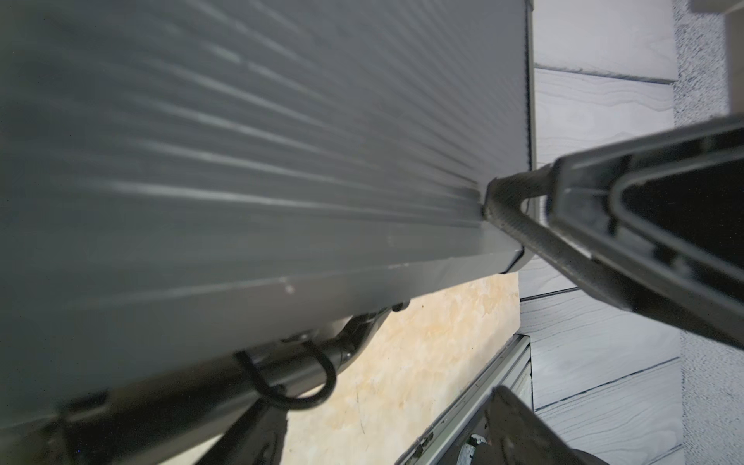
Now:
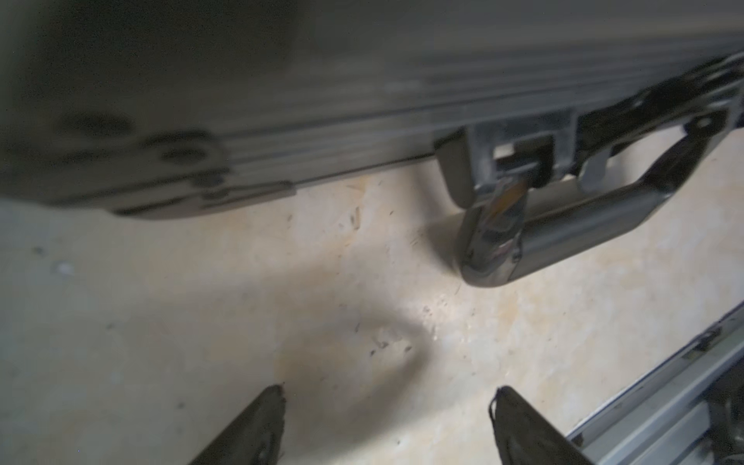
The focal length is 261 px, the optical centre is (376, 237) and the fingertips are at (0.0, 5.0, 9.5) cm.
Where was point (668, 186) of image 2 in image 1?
[350, 347]
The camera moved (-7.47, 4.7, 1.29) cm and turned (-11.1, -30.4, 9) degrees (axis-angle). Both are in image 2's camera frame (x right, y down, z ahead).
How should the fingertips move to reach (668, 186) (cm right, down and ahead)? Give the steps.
Same point in image 1: (350, 347)
Lens distortion: small
Corrected for the turn = (350, 347) rotated by (11.1, 30.4, -9) degrees = (508, 290)
Parallax in x = 508 - 668 = -160 px
Pixels from centre = 508 - 376 = 132 px
Depth = (focal length * move right - pixels from centre * move ahead) / parallax = (261 * (-7.47) - 132 * 1.29) / (-160) = (-1949.67 - 170.28) / (-160) = -2119.95 / (-160) = 13.2 cm
Right of the camera = (x - centre x) * depth / focal length = (668 - 376) * 13.2 / 261 = 14.8 cm
Down from the camera = (y - centre y) * depth / focal length = (186 - 237) * 13.2 / 261 = -2.6 cm
From the fingertips = (right, down, depth) - fingertips = (14.8, -2.6, 13.2) - (0.0, 5.0, 9.5) = (14.8, -7.6, 3.7) cm
Between the fingers? no
